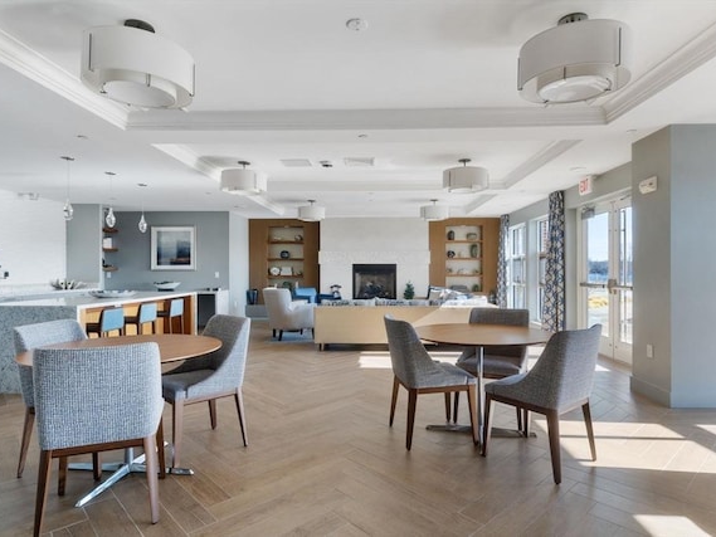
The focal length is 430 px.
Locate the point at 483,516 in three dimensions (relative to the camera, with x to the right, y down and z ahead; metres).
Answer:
(0.61, 1.20, 2.07)

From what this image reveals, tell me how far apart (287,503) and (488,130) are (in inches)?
127

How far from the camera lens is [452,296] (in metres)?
6.87

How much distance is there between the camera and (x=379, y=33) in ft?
8.06

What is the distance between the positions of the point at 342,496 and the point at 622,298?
4.73m

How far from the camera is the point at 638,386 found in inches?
159

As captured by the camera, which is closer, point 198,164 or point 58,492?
point 58,492

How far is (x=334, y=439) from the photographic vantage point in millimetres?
2995

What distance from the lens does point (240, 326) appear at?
2967mm

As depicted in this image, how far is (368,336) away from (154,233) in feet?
17.8

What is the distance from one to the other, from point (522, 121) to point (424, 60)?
124 cm

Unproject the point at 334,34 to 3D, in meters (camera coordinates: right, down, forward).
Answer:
(-0.14, -1.35, 2.47)

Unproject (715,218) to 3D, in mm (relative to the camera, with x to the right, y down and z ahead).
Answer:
(3047, -429, 3598)

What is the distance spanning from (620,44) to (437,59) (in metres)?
1.10

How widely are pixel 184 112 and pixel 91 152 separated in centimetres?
157

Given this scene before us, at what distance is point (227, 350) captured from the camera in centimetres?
306

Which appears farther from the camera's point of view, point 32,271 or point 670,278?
point 32,271

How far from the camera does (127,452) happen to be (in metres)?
2.51

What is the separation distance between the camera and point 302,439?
300 centimetres

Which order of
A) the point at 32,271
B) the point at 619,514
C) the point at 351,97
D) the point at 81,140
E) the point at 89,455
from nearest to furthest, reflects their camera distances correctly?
the point at 619,514
the point at 89,455
the point at 351,97
the point at 81,140
the point at 32,271

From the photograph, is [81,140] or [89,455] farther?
[81,140]

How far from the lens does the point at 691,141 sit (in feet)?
11.9

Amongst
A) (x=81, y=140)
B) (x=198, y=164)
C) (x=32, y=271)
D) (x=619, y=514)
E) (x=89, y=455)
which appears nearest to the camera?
(x=619, y=514)
